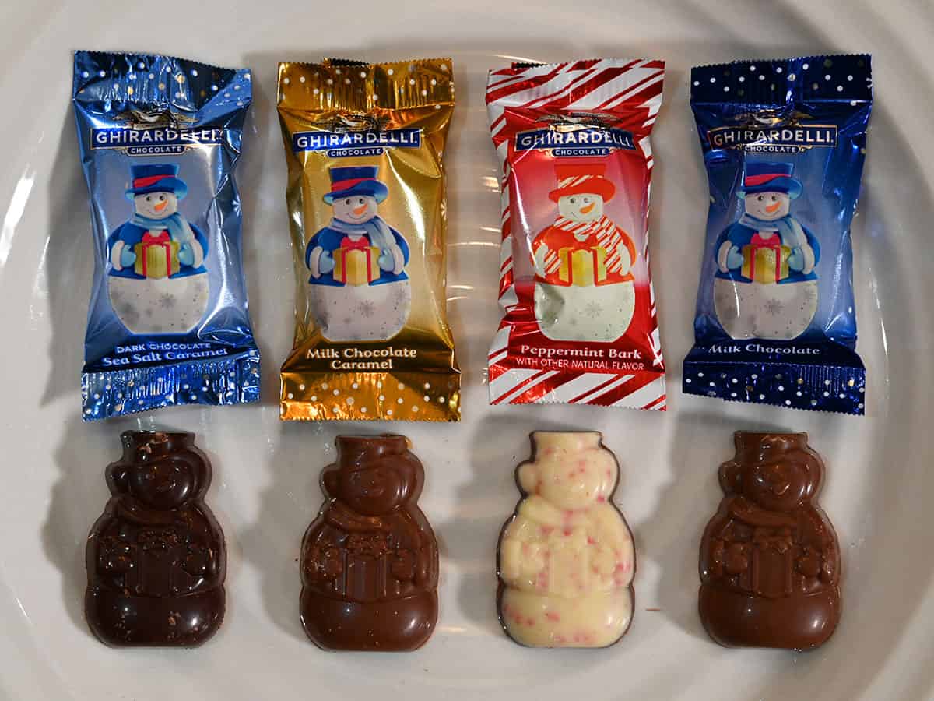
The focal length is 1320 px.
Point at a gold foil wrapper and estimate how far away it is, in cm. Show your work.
Location: (368, 241)
Endpoints: (365, 65), (370, 417)
Size in the image = sqrt((370 - 365)^2 + (417 - 65)^2) = 352 px
Actual size: about 7.9 cm
Depth = focal length * actual size / size in the image = 1320 * 7.9 / 352 = 29.6 cm
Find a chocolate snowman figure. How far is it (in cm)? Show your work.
Location: (770, 548)
Endpoints: (769, 646), (770, 435)
Size in the image = sqrt((770 - 769)^2 + (646 - 435)^2) = 211 px
Actual size: about 4.6 cm
Depth = focal length * actual size / size in the image = 1320 * 4.6 / 211 = 28.8 cm
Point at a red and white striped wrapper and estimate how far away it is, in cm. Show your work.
Location: (537, 216)
Endpoints: (574, 61), (576, 401)
Size in the image = sqrt((576 - 574)^2 + (401 - 61)^2) = 340 px
Actual size: about 7.6 cm
Depth = focal length * actual size / size in the image = 1320 * 7.6 / 340 = 29.5 cm
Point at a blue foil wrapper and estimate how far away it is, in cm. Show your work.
Location: (164, 234)
Endpoints: (156, 57), (170, 405)
Size in the image = sqrt((170 - 156)^2 + (405 - 57)^2) = 348 px
Actual size: about 7.8 cm
Depth = focal length * actual size / size in the image = 1320 * 7.8 / 348 = 29.6 cm
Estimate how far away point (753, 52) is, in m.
0.298
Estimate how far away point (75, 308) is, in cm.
30.3
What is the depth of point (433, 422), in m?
0.301
